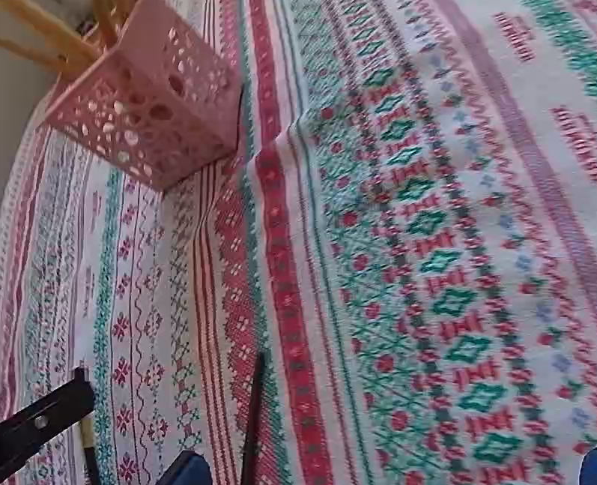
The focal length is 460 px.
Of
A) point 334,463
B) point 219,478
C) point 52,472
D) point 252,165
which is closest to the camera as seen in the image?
point 334,463

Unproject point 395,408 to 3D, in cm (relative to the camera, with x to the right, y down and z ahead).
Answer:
(3.4, 5.9, 15.5)

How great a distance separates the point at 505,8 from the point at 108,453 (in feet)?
1.082

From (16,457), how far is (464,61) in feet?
0.858

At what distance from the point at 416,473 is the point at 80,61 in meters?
0.288

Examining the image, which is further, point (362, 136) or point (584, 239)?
point (362, 136)

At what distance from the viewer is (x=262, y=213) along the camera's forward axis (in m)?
0.235

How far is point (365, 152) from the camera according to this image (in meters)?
0.213

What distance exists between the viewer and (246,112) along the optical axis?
285 millimetres

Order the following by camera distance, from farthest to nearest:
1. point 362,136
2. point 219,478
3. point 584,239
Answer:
point 362,136, point 219,478, point 584,239

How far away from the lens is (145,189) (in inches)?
12.55

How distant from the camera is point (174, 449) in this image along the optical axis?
0.210 meters

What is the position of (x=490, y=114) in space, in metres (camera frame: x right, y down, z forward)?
(0.079, -0.058, 0.181)

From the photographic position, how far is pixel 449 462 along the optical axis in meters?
0.135

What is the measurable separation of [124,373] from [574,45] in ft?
0.963

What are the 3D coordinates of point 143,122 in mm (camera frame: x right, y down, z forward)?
(-87, -68, 241)

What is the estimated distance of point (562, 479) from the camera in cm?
11.2

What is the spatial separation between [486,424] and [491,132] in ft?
0.385

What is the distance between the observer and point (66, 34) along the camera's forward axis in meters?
0.243

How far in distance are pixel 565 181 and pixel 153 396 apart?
0.223 m

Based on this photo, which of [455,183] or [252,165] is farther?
[252,165]

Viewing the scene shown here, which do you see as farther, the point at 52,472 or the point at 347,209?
the point at 52,472

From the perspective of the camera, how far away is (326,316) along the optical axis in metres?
0.187
